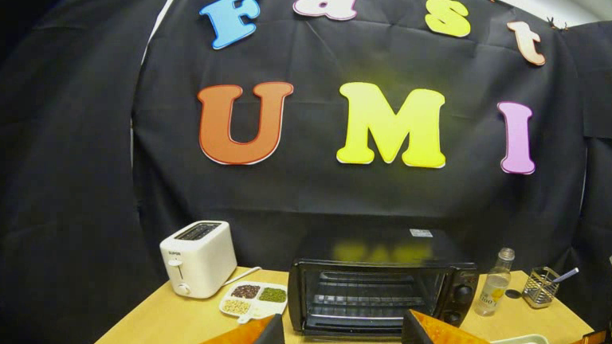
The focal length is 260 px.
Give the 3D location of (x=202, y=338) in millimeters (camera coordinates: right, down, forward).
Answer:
(-226, 354, 372)

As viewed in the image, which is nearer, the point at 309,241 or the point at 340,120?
the point at 309,241

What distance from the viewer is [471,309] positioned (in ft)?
1.38

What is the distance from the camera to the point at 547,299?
0.34 m

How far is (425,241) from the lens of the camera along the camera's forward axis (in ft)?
1.50

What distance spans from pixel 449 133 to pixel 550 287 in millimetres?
598

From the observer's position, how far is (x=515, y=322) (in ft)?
1.06

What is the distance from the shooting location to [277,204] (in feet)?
2.50

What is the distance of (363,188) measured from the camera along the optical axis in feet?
2.43

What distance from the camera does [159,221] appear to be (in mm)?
772

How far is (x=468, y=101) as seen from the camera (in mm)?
686

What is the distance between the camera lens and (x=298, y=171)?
0.76 m

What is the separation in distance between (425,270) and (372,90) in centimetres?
60.4

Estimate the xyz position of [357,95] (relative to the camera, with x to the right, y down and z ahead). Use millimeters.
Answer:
(147, -268, 737)

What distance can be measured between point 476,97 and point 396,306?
0.77 metres

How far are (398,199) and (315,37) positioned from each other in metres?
0.66

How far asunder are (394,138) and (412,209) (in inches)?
9.91

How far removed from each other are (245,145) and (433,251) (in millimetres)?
611

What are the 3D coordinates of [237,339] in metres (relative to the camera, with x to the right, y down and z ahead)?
(-0.039, 0.092, 0.098)

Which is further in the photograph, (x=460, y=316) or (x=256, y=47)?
(x=256, y=47)
